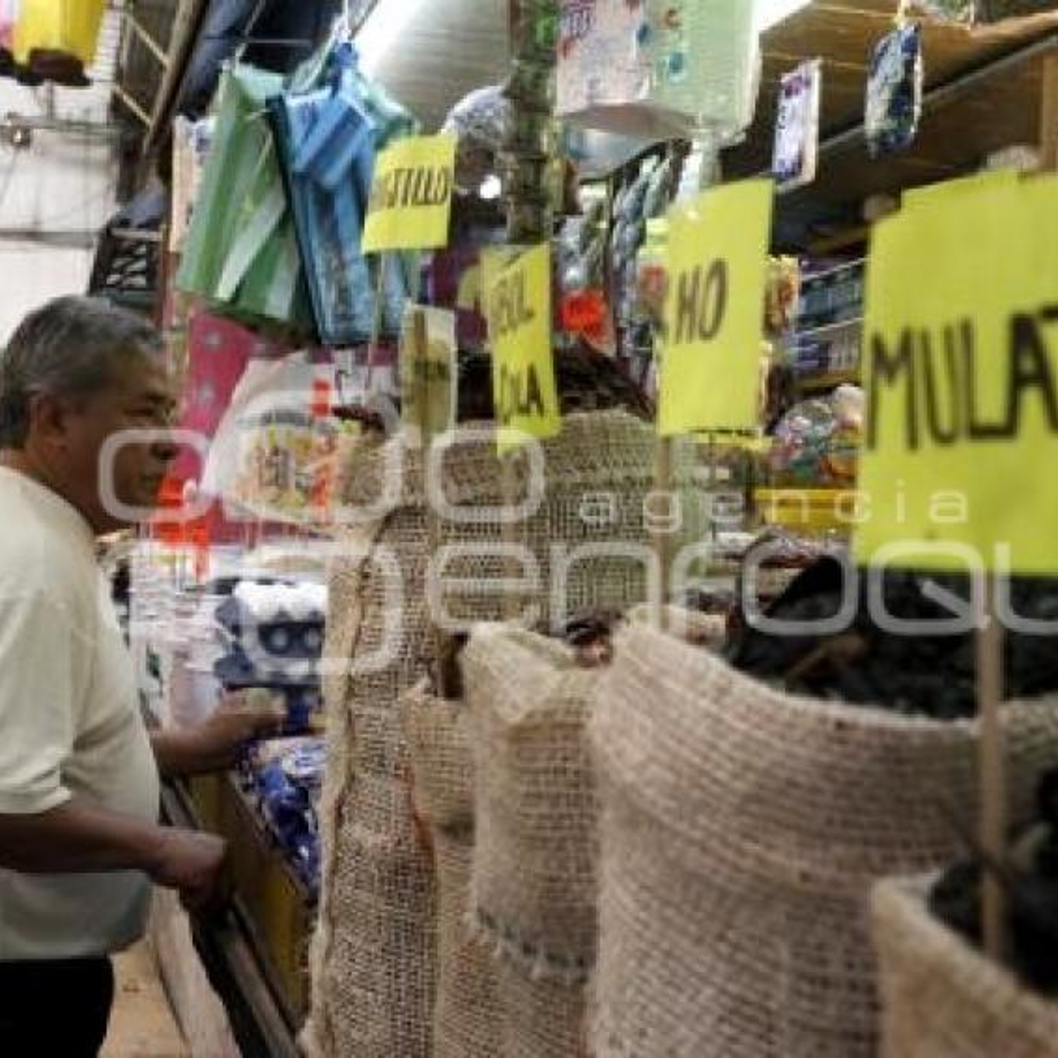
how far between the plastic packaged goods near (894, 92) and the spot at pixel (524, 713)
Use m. 1.16m.
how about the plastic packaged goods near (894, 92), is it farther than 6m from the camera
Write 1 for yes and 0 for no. 0
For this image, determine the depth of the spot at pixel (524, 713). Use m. 1.56m.
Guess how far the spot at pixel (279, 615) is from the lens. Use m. 2.60m.
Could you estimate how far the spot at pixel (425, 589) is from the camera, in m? 1.90m.
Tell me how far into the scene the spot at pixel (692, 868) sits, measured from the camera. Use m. 1.38m.
